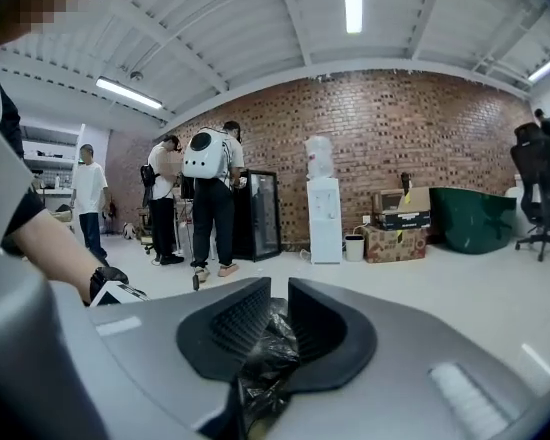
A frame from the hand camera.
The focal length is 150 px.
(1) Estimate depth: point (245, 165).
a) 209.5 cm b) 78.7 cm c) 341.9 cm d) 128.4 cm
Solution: a
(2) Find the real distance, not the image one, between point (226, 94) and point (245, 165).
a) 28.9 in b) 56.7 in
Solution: b
